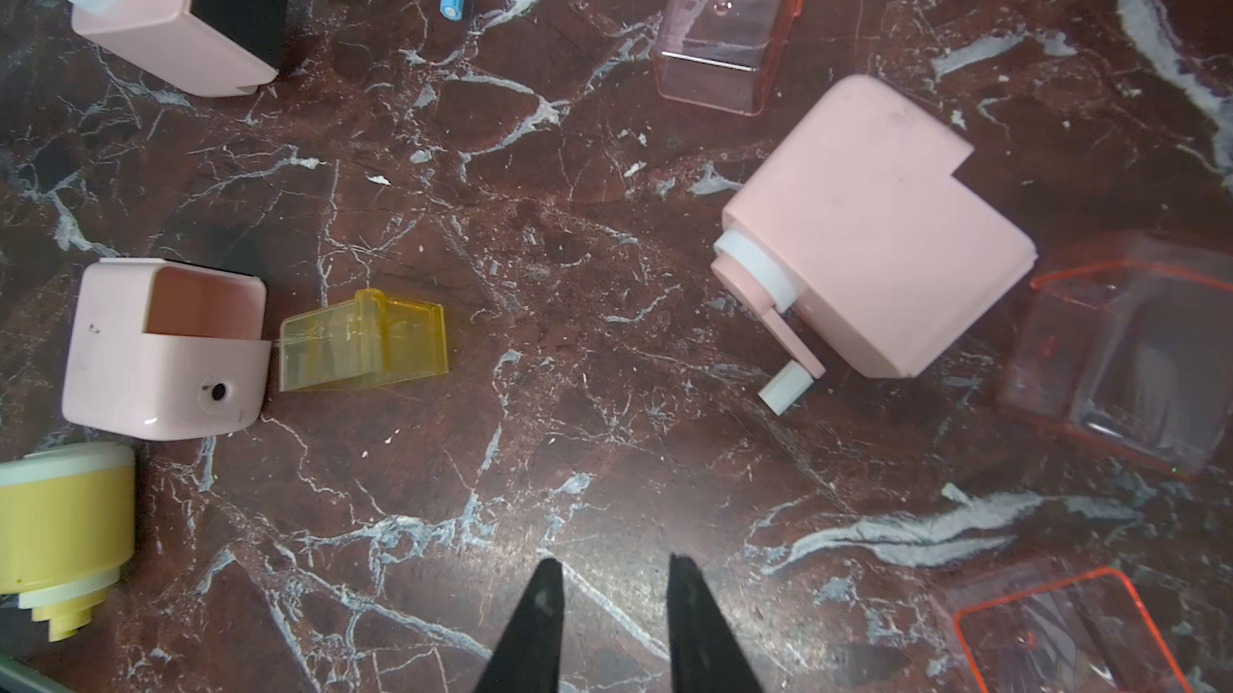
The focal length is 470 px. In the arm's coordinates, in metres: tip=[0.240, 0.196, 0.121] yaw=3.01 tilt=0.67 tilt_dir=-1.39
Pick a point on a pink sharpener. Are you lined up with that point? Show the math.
Pink sharpener: pixel (168, 351)
Going straight down, the gripper lands at: (675, 488)
Gap right in the image ≈ -0.223 m
Gap up in the image ≈ 0.053 m
Image right, in the arm's axes = (cos(yaw), sin(yaw)) = (cos(3.01), sin(3.01)) = (-0.991, 0.131)
Image up, in the arm's axes = (-sin(yaw), cos(yaw)) = (-0.131, -0.991)
Move = gap right · image right + gap up · image up = -0.223 · (-0.991, 0.131) + 0.053 · (-0.131, -0.991) = (0.214, -0.082) m
Goal = tip + move = (0.240, 0.196) + (0.214, -0.082) = (0.454, 0.114) m
Distance to move = √(0.214² + (-0.082)²) = 0.229 m
Lined up (within 0.02 m)? 0.229 ≥ 0.02, so no
